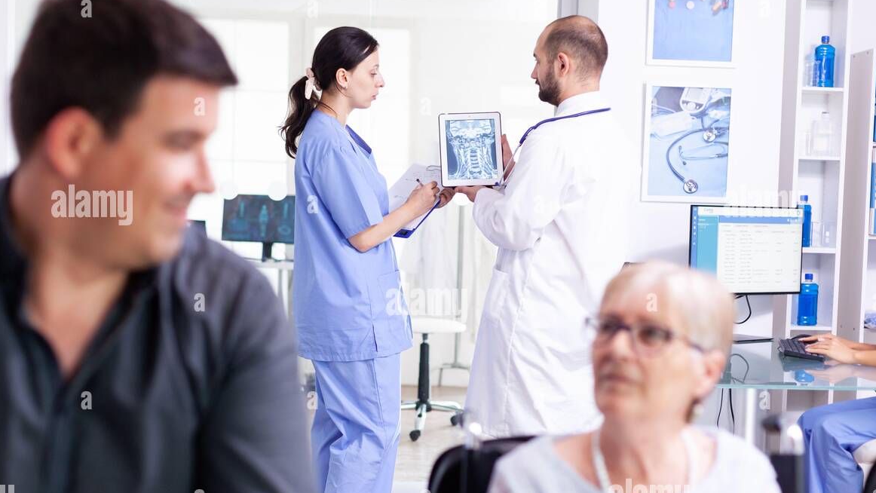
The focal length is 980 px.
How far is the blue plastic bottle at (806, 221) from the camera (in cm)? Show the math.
Opposite edges: (803, 195), (808, 247)
True size ≈ 23.9 cm
Size in the image = √((808 - 803)² + (247 - 195)²) = 52 px
Depth = focal length · true size / size in the image = 980 · 23.9 / 52 = 450.4 cm
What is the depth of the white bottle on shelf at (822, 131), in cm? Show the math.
Opposite edges: (822, 111), (820, 156)
True size ≈ 21.1 cm
Size in the image = √((822 - 820)² + (156 - 111)²) = 45 px
Depth = focal length · true size / size in the image = 980 · 21.1 / 45 = 459.5 cm
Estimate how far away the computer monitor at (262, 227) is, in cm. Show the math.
Opposite edges: (221, 229), (294, 228)
True size ≈ 27.3 cm
Size in the image = √((294 - 221)² + (229 - 228)²) = 73 px
Depth = focal length · true size / size in the image = 980 · 27.3 / 73 = 366.5 cm
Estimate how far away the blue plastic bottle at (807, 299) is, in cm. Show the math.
Opposite edges: (809, 272), (806, 326)
True size ≈ 24.6 cm
Size in the image = √((809 - 806)² + (326 - 272)²) = 54 px
Depth = focal length · true size / size in the image = 980 · 24.6 / 54 = 446.4 cm
